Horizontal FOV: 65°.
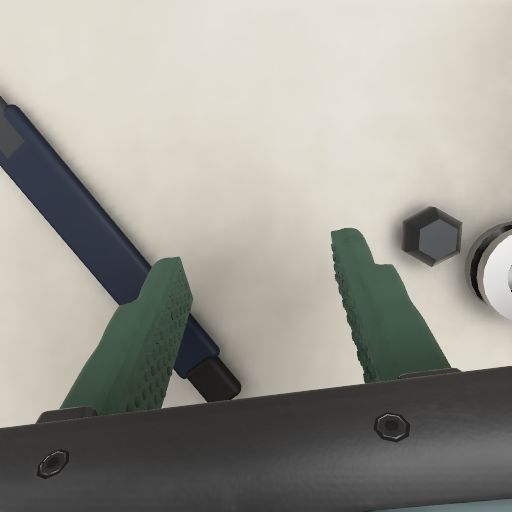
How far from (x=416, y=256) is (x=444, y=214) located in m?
0.024

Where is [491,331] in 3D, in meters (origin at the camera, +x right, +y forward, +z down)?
(0.129, 0.221, 0.041)

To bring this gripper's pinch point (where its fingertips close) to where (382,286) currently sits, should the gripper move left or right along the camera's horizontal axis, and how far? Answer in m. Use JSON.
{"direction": "right", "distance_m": 0.032}

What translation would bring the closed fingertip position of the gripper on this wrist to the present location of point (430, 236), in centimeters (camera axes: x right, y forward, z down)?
(8.3, 4.2, -1.3)

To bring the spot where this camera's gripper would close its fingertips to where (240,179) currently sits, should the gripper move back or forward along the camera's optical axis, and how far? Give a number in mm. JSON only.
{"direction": "forward", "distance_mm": 66}

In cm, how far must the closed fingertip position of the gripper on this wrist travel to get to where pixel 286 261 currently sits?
7.4

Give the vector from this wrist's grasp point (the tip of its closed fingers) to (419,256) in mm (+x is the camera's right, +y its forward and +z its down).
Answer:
(80, 48, -4)

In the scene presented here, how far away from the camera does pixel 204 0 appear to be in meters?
0.204

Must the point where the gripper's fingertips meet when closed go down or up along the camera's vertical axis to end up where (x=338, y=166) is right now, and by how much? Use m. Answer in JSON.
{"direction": "up", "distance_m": 0.051}

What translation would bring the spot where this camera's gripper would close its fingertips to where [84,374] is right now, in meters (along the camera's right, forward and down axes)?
(-0.043, -0.054, 0.025)

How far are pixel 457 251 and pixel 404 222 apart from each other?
2.8 centimetres

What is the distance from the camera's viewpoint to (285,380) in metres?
0.238

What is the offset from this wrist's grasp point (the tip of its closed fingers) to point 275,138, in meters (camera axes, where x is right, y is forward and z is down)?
(0.009, 0.061, -0.066)

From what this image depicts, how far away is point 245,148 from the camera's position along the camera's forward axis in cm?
21.6

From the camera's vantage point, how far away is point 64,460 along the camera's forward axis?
0.061 m

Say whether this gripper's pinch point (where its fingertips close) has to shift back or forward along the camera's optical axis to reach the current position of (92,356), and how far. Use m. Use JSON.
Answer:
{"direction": "back", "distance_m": 0.047}

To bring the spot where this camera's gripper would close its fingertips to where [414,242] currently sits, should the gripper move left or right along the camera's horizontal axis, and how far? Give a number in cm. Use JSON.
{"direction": "right", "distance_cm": 7.7}

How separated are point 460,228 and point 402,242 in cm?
2.8

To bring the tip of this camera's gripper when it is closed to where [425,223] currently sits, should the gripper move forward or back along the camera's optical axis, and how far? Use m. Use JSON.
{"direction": "forward", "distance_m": 0.042}

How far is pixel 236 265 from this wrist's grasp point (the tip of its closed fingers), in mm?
76
